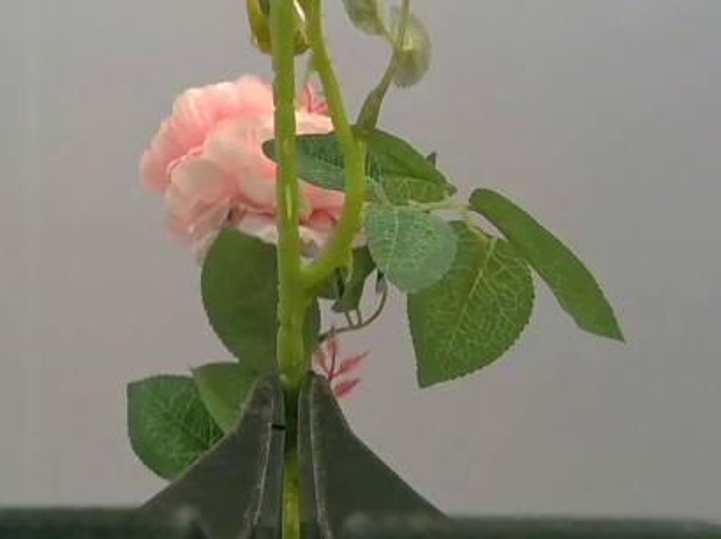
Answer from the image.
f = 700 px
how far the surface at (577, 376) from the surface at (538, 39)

The direct distance between the surface at (577, 376) and the surface at (538, 39) works out to 23.7 cm.

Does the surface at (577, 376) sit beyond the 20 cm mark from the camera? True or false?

True.

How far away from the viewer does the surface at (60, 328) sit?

The image puts the surface at (60, 328) at a depth of 60.4 cm.

